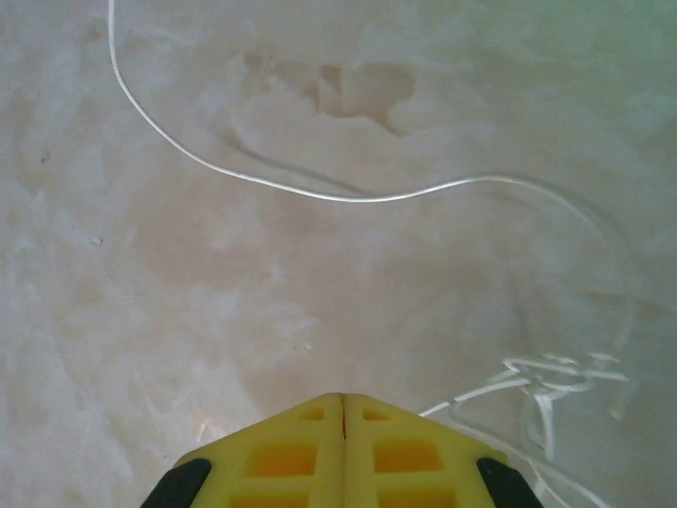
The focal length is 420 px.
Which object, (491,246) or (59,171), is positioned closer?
(491,246)

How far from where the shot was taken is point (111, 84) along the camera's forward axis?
19.5 centimetres

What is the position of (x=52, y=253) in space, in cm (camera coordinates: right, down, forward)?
(-12.7, -0.2, 18.3)

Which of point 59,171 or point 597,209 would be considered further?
point 59,171

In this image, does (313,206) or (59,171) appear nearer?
(313,206)

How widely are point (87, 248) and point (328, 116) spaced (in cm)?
11.7

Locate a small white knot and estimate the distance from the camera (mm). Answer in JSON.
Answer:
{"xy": [555, 375], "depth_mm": 121}

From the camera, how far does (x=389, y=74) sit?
15.7cm

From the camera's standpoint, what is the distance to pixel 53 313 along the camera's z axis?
17.5 centimetres

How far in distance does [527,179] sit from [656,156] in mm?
37

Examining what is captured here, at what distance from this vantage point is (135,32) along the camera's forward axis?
0.198 metres

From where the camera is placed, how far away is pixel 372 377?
135mm

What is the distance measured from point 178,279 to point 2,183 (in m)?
0.117

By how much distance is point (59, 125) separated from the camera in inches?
7.80

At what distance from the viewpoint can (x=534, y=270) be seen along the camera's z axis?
0.129m

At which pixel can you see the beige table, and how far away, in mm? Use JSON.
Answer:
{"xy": [160, 319], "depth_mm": 161}

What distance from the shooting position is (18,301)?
182 millimetres

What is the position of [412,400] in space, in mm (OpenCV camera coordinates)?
(23, 45, 130)

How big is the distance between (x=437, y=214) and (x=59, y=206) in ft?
0.547
